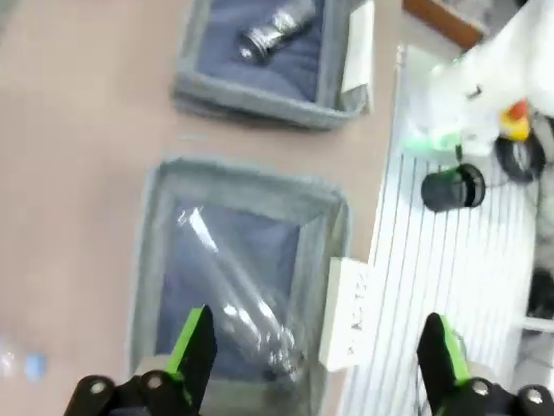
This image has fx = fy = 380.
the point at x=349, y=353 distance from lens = 0.411 meters
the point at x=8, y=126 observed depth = 0.409 meters
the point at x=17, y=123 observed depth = 0.412 meters
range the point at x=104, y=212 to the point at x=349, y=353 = 0.340 meters
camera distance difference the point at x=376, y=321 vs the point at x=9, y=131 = 0.236 meters
